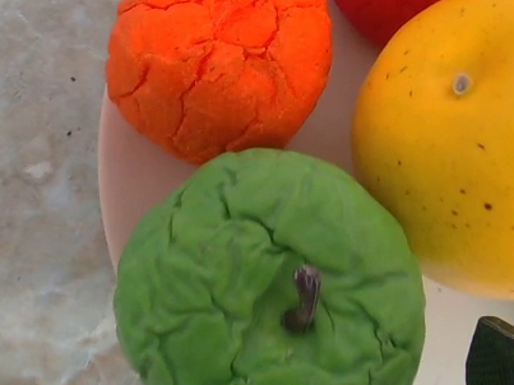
Which half of the photo could you skip when looking for the part of the plate at (137, 185), left or right?
A: right B: left

A: right

Which half of the picture would contain the part of the plate at (137, 185), right or left, after a flip that keeps the left and right edges where they are?
A: left B: right

A: left

